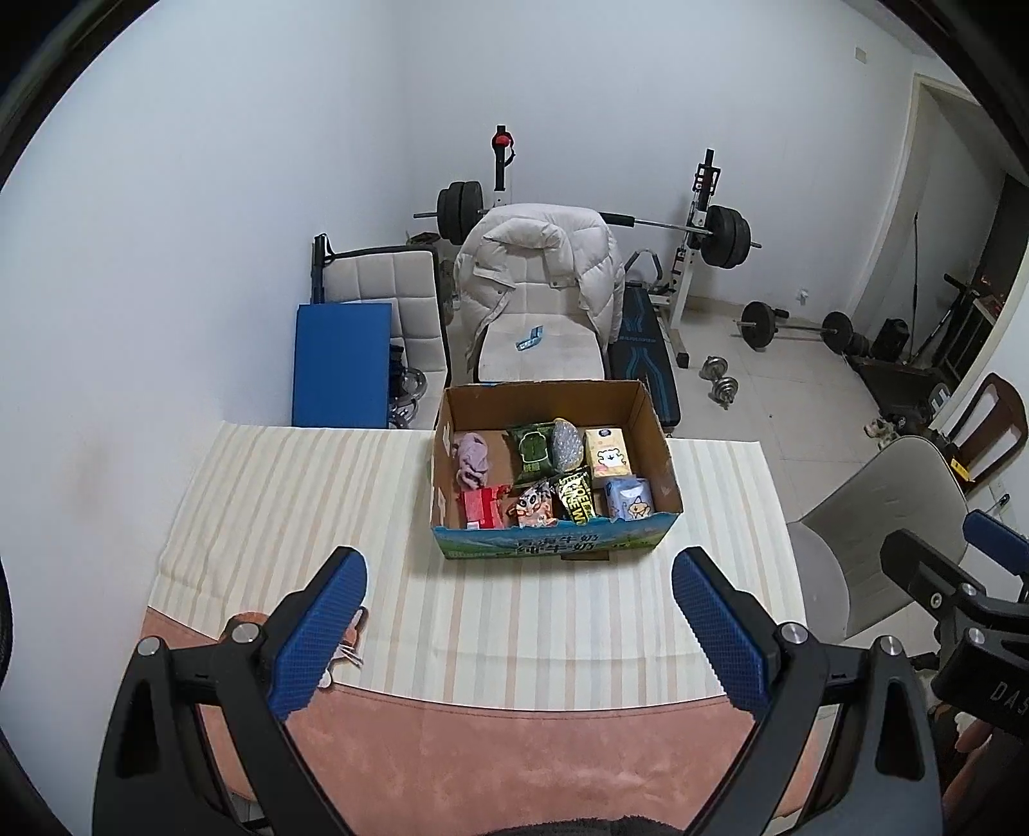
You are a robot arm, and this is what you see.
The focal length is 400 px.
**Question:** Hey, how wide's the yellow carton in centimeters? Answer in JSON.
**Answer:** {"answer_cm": 6.6}

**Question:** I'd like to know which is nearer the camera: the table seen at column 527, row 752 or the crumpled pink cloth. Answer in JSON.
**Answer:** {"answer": "table"}

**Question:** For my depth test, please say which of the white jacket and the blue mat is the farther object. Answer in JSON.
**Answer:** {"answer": "white jacket"}

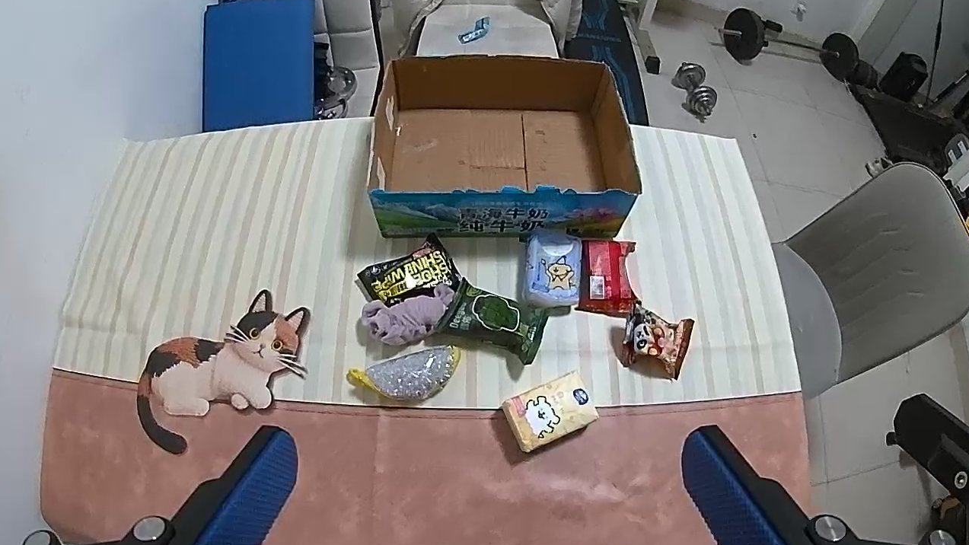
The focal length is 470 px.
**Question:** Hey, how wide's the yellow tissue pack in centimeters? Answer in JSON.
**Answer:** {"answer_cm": 6.5}

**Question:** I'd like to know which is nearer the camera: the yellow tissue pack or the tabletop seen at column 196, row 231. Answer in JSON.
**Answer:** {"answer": "yellow tissue pack"}

